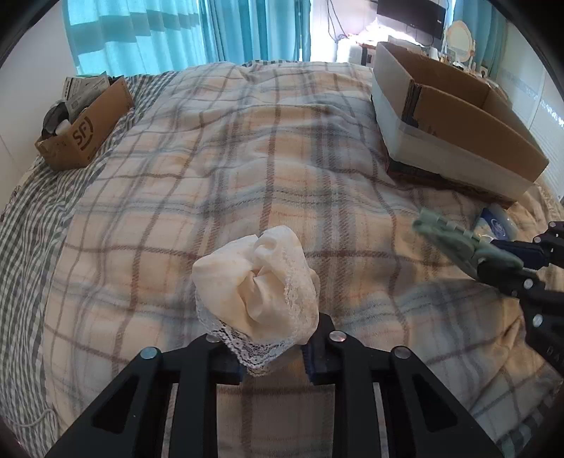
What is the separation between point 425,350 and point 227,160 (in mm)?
237

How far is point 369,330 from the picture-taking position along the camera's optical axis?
0.121 meters

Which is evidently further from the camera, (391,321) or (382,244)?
(382,244)

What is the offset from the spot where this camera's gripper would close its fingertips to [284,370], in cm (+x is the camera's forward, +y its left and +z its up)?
(-2.5, -0.6, -3.7)

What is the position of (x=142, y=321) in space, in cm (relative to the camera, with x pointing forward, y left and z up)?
(12.8, 9.5, -5.8)

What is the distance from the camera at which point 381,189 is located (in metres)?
0.188

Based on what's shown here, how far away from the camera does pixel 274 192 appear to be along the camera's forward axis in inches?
6.47

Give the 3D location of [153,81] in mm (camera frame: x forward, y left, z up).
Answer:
(363, 296, 393)

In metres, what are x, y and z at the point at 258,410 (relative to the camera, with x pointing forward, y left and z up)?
(0.093, 0.008, -0.094)

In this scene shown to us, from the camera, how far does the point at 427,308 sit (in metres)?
0.125

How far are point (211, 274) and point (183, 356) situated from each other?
35 millimetres

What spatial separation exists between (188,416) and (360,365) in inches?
2.21

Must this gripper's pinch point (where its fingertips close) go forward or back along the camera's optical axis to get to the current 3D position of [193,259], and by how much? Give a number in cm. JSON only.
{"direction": "forward", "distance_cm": 2.2}

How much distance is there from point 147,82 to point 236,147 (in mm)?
436

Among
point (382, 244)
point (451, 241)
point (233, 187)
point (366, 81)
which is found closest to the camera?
point (451, 241)

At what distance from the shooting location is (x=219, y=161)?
20.7 cm

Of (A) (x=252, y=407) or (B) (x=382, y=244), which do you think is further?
(B) (x=382, y=244)

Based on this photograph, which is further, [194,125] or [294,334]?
[194,125]

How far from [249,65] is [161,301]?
1.721 ft

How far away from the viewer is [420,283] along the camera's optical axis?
0.141m

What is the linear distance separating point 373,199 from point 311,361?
150 mm

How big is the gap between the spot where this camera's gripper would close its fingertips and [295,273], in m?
0.054

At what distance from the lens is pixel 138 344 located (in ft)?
0.384

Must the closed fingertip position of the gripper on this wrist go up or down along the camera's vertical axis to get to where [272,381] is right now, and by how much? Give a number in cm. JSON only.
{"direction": "down", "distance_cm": 4.3}

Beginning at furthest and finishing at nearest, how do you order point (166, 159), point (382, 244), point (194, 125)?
point (194, 125) → point (166, 159) → point (382, 244)

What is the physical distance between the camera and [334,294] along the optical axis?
13.6 cm

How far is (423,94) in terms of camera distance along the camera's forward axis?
0.106m
